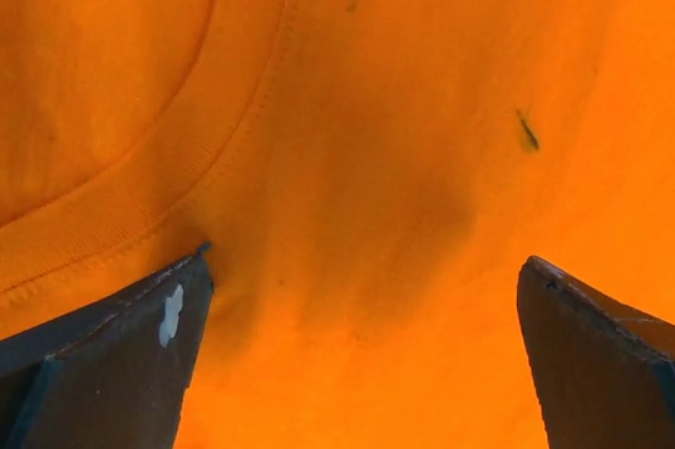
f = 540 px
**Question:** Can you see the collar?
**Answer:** yes

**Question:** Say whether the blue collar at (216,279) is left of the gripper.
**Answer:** I can't see the blue collar here.

